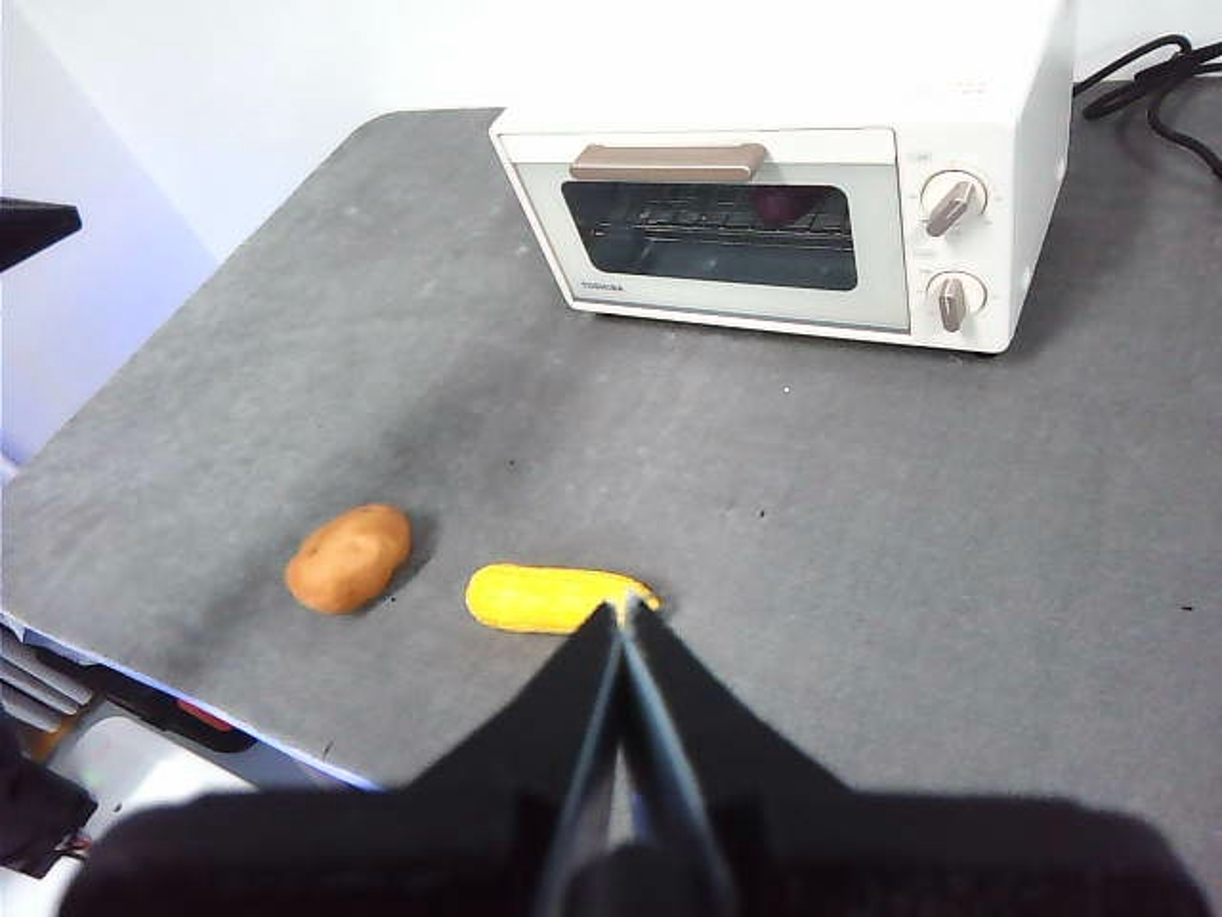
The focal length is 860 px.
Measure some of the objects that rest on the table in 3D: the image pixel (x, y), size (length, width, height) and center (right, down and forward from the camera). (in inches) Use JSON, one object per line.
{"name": "brown potato", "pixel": [352, 558], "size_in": [3.6, 1.9, 2.1], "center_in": [-7.1, 3.1, 24.8]}

